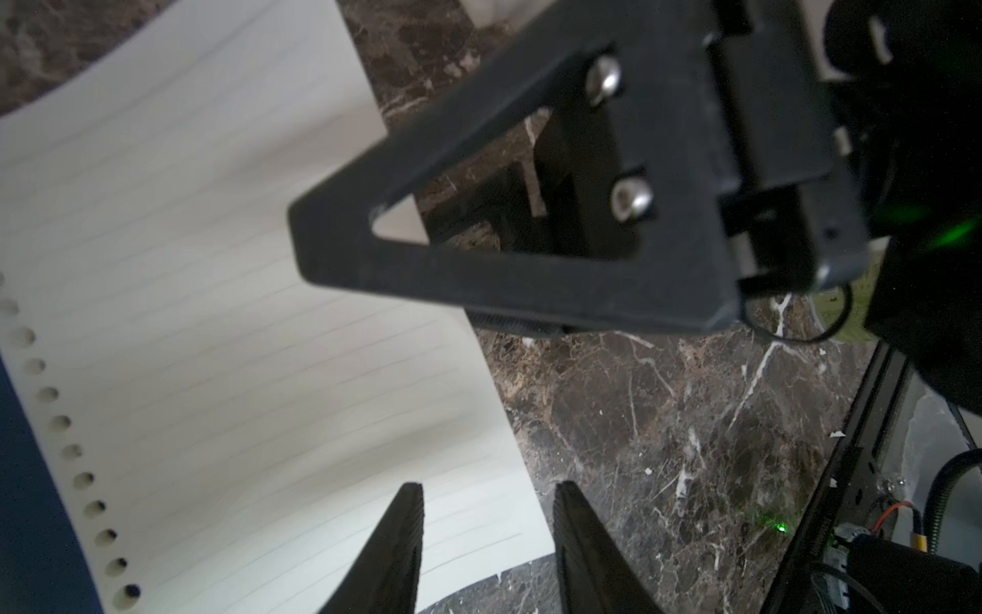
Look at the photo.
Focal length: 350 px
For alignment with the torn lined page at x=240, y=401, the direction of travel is left.
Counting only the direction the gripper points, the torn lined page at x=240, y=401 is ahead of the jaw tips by 44mm.
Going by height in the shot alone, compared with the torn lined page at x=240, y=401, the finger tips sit lower.
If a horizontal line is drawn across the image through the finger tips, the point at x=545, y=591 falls below it.
